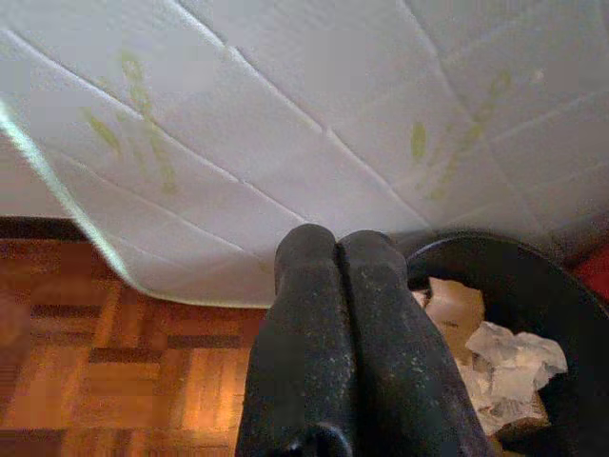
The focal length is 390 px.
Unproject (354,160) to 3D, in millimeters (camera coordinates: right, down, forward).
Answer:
(46, -67, 374)

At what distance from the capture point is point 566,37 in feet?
0.885

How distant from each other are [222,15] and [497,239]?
1.331 ft

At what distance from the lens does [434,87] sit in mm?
303

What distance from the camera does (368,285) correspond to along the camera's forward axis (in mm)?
70

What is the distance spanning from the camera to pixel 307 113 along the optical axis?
0.323 meters

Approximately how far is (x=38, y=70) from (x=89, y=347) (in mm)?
513

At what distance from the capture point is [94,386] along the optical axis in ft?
2.032

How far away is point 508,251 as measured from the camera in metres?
0.495

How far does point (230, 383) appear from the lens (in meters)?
0.639

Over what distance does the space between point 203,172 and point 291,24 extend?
0.583 ft

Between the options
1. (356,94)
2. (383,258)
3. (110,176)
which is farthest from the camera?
(110,176)

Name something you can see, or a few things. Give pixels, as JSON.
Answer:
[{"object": "bin", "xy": [497, 263]}]

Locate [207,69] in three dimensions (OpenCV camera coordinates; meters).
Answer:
(-0.074, -0.120, 0.287)

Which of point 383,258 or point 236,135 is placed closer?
point 383,258

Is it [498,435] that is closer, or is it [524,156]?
[524,156]

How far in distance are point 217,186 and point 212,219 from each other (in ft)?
0.212

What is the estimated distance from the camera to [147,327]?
673 mm
